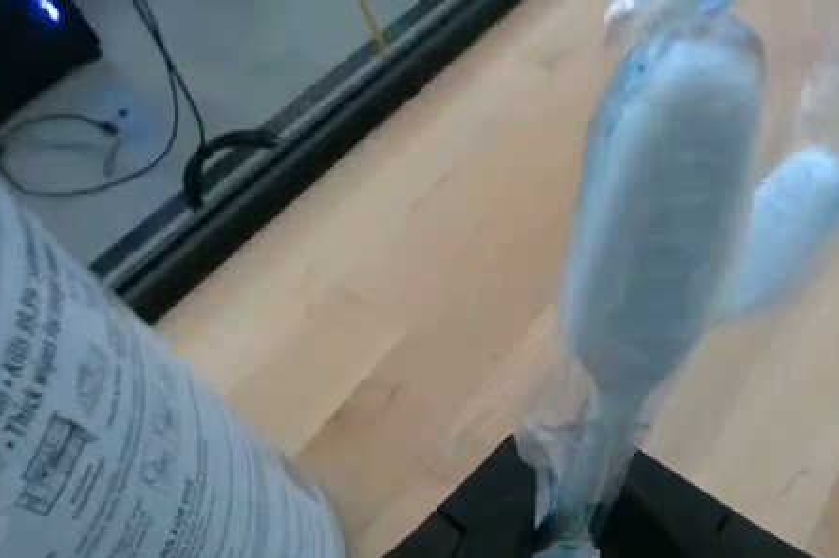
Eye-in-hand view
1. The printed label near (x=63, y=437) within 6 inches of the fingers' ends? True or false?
true
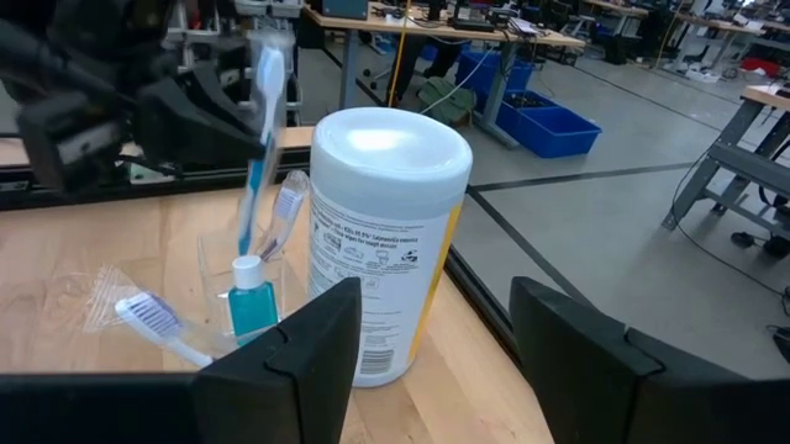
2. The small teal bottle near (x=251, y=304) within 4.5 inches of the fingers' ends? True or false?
false
